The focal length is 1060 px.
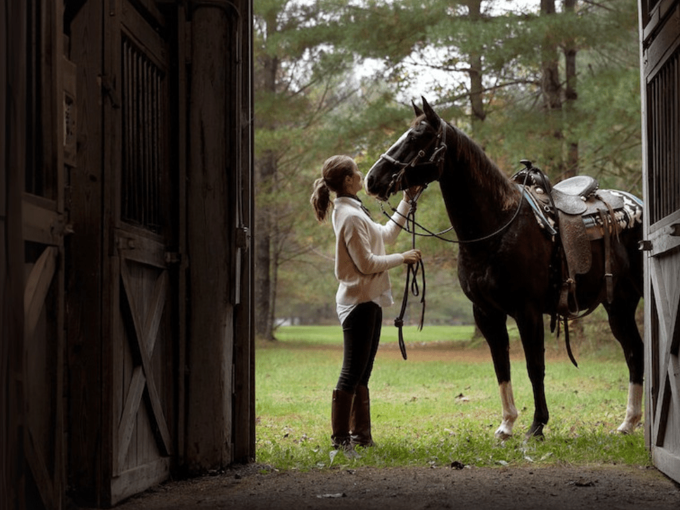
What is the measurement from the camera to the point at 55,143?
182 inches

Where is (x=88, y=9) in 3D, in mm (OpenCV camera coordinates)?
(-1234, -1208, 5138)

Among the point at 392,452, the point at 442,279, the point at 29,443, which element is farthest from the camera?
the point at 442,279

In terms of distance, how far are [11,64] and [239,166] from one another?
290 centimetres

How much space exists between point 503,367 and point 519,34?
8.72m

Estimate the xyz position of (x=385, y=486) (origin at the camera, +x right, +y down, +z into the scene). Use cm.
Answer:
(25, 126, 583)

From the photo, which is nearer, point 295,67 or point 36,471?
point 36,471

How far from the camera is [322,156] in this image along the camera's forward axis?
1811 cm

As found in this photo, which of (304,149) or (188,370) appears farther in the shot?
(304,149)

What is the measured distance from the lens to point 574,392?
491 inches

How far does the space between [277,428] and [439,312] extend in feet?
107

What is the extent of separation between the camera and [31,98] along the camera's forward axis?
175 inches

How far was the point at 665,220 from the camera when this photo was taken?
607cm

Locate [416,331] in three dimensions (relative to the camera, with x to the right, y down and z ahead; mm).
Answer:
(2205, 2213, 30966)

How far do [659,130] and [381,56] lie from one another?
11816 millimetres

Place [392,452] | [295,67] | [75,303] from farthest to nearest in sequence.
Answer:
[295,67], [392,452], [75,303]

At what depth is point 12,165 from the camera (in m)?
3.98

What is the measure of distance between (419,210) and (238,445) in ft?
34.4

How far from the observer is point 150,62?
6.15 meters

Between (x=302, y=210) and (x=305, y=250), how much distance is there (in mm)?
3340

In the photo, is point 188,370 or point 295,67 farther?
point 295,67

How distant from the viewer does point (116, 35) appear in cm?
520

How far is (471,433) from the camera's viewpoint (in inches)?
333
